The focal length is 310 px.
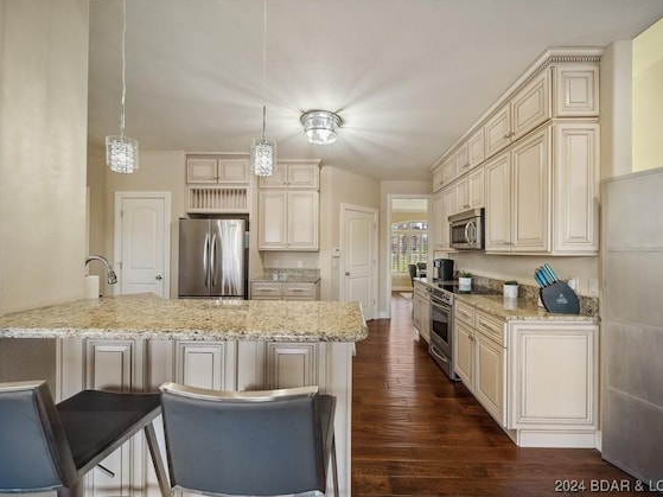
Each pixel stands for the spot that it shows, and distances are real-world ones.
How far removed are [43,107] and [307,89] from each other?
1.71 metres

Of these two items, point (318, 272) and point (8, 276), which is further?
point (318, 272)

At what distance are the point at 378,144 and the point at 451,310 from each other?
215cm

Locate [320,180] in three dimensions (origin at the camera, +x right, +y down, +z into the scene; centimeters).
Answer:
(-15, -104, 473)

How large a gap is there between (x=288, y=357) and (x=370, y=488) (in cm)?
100

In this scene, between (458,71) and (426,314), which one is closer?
(458,71)

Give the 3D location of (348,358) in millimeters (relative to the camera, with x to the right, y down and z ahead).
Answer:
(75, 474, 1324)

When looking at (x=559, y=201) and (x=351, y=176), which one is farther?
(x=351, y=176)

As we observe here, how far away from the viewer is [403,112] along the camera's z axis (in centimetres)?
290

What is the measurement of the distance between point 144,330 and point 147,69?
2199mm

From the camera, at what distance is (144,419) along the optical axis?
113cm

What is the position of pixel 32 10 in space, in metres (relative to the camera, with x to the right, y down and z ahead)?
(-1.28, -1.02, 1.37)

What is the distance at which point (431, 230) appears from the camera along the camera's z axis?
5239mm

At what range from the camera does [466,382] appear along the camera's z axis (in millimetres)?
2640

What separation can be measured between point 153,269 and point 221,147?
6.10 ft

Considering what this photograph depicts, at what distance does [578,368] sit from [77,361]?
2.81 m

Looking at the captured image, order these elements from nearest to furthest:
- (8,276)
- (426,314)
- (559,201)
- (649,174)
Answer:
(8,276) → (649,174) → (559,201) → (426,314)

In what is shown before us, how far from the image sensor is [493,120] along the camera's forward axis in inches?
110

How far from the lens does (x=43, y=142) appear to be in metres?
1.43

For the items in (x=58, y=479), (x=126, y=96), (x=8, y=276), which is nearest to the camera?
(x=58, y=479)

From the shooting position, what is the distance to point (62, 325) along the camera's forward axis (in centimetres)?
109

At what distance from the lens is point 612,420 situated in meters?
1.81

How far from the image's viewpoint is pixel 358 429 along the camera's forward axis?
2214 mm
